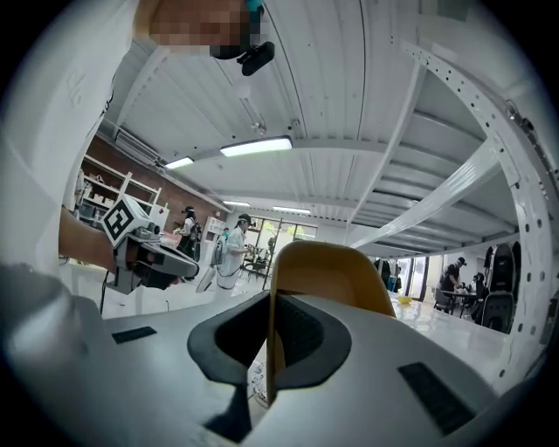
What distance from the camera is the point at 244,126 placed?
1.761 meters

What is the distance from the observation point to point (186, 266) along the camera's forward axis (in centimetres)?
19.7

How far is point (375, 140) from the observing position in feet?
4.758

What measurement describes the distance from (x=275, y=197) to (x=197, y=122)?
2638 millimetres

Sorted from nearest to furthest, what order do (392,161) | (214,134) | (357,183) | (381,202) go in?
1. (392,161)
2. (381,202)
3. (214,134)
4. (357,183)

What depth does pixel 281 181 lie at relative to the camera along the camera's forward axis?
10.293 feet

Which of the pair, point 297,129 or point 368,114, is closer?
point 368,114

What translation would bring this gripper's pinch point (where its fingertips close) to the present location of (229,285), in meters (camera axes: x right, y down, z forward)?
(-0.651, 0.769, 1.469)

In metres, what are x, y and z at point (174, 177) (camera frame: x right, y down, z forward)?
(-3.157, -1.353, 3.230)

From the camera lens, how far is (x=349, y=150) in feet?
5.191

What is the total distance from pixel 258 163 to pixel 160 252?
2.815 m

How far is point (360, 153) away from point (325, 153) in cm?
58.2

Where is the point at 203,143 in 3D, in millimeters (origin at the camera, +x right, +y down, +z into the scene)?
(-1564, -1623, 2243)

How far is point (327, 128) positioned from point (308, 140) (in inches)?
13.22

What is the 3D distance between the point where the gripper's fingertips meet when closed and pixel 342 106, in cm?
193.4

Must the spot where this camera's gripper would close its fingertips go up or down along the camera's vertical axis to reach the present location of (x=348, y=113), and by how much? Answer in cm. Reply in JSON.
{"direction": "up", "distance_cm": 139.6}

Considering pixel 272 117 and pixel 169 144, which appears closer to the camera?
pixel 272 117

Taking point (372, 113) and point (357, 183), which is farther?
point (357, 183)

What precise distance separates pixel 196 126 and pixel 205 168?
151.5cm

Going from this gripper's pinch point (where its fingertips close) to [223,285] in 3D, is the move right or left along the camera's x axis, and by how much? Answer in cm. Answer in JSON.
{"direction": "left", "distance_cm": 72.0}

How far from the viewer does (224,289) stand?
1.543 meters

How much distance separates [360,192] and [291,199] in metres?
1.800

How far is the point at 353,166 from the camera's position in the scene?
2.047m

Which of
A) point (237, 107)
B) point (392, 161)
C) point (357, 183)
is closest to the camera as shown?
point (392, 161)

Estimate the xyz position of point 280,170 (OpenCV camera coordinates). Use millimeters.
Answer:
(31, -1130, 2747)

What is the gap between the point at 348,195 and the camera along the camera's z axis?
2984 millimetres

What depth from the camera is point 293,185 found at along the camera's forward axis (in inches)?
127.08
